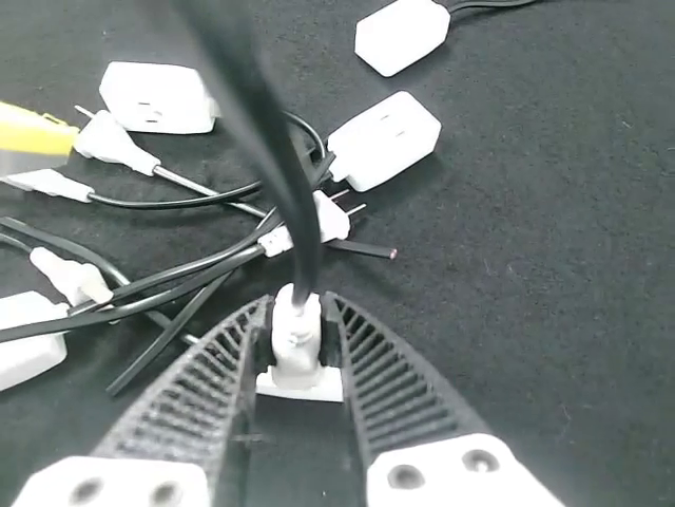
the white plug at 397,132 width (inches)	1.3
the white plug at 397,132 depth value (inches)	8.7
